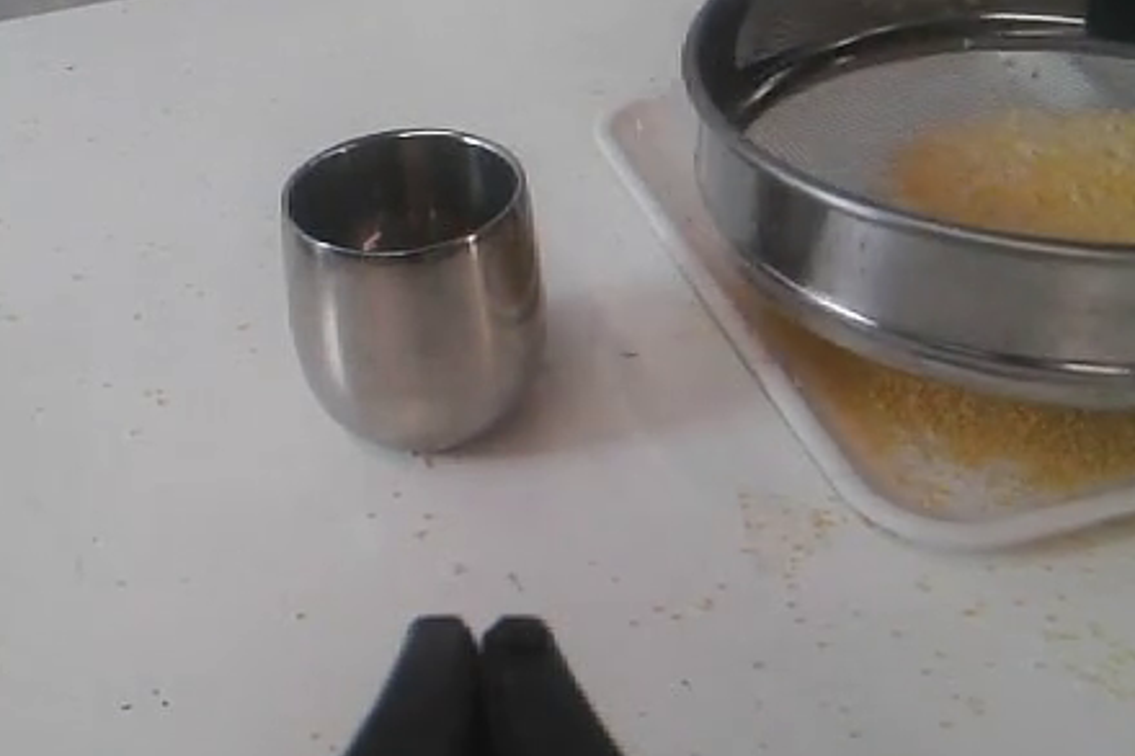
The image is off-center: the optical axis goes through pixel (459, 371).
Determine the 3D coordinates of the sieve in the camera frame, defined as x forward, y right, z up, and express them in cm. (47.3, 15.8, 12.6)
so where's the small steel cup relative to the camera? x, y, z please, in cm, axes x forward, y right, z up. (32.3, -1.1, 1.9)
